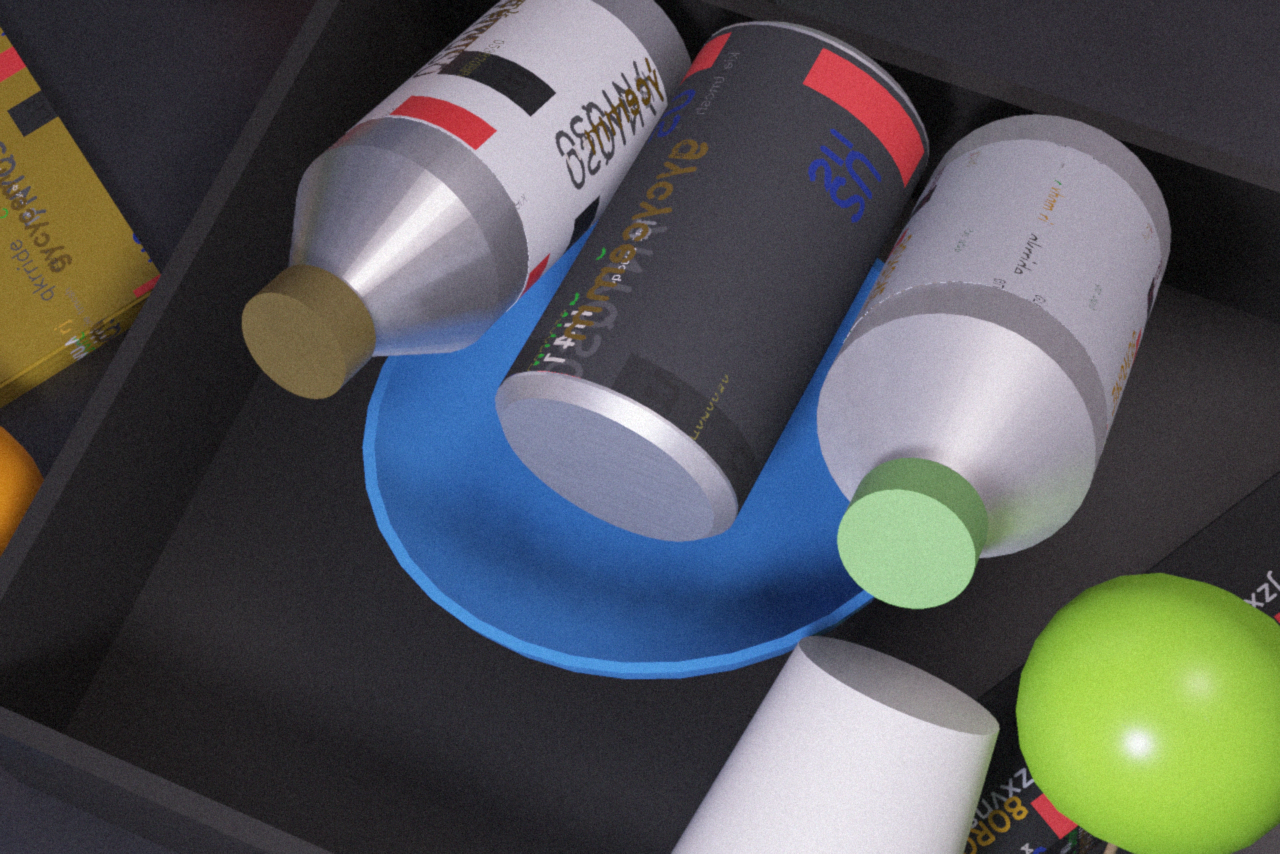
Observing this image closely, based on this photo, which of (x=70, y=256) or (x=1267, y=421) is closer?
(x=1267, y=421)

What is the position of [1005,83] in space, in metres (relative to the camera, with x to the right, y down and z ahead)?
(0.095, -0.090, 0.718)

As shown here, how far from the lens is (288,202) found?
2.525 feet

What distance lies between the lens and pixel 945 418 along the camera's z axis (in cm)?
59.4

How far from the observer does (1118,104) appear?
79.7 cm

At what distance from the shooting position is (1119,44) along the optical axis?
0.81 m

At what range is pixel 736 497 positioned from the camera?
659 mm

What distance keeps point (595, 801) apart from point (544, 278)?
142 millimetres

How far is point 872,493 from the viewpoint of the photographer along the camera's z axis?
57.9 centimetres

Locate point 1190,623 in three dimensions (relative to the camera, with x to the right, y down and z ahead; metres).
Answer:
(0.124, 0.044, 0.620)

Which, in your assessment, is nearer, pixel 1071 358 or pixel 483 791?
pixel 1071 358

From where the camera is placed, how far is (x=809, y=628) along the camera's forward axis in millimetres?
658

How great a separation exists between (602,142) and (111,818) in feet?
0.73

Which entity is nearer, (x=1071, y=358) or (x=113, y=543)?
(x=1071, y=358)

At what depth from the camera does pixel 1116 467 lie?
74.9 centimetres

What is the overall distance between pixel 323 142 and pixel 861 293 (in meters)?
0.16

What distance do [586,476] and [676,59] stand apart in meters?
0.13
